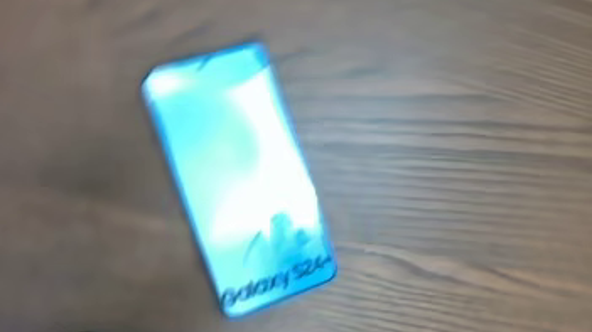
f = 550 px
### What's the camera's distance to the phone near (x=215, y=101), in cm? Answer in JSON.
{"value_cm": 33.5}

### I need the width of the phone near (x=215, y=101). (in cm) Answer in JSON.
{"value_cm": 7.5}

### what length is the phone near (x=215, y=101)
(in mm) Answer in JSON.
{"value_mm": 158}

